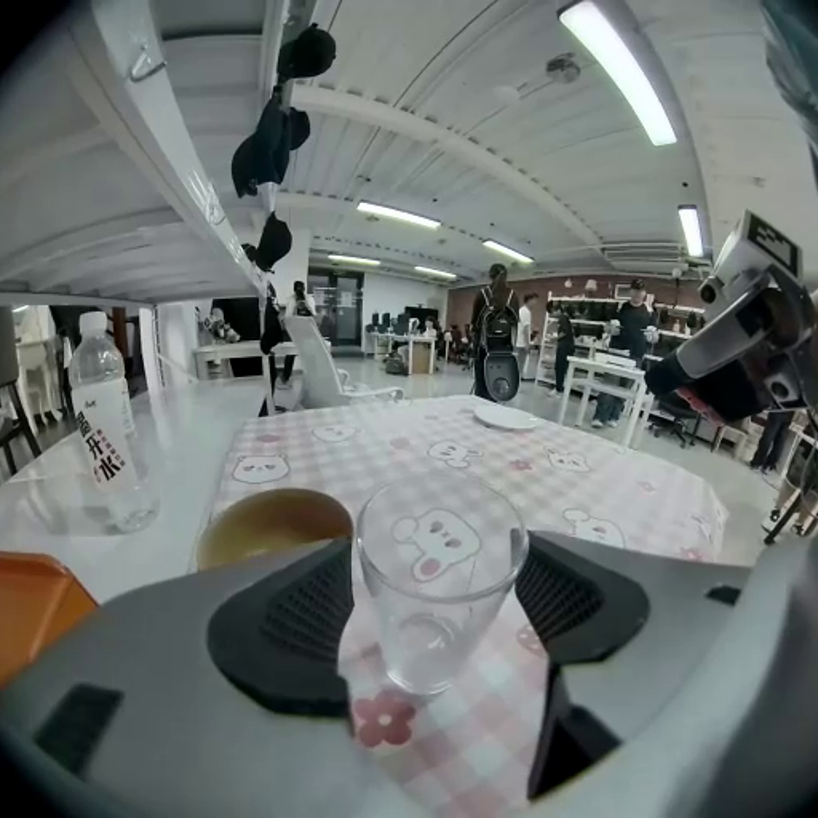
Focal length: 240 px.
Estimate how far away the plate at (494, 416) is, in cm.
59.2
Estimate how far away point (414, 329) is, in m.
4.864
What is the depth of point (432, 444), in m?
0.422
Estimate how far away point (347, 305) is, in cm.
494.4
